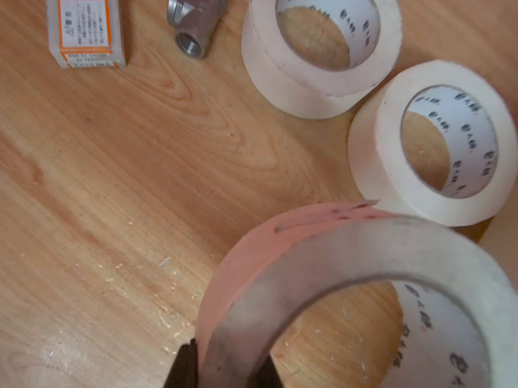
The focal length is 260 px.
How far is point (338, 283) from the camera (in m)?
0.068
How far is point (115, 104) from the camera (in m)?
0.199
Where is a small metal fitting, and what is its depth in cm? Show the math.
Pixel: (194, 9)
Endpoints: (168, 3), (215, 25)
Size in the image = √((215 − 168)² + (25 − 3)²) = 52 px
Real size ≈ 3.6 cm
Distance = focal length × real size ÷ size in the image = 260 × 3.6 ÷ 52 = 18.0 cm
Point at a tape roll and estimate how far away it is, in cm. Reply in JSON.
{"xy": [312, 92], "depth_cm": 18.4}
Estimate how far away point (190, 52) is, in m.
0.207
